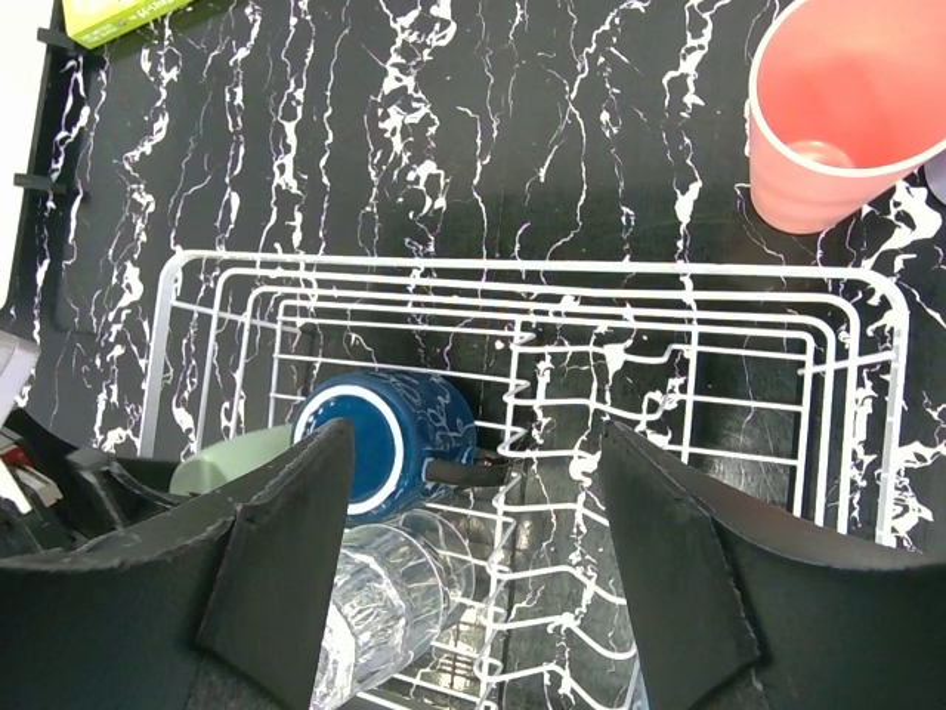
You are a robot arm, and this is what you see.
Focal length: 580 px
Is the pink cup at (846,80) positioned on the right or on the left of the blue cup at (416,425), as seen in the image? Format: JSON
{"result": "right"}

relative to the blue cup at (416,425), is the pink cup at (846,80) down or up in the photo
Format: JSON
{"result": "up"}

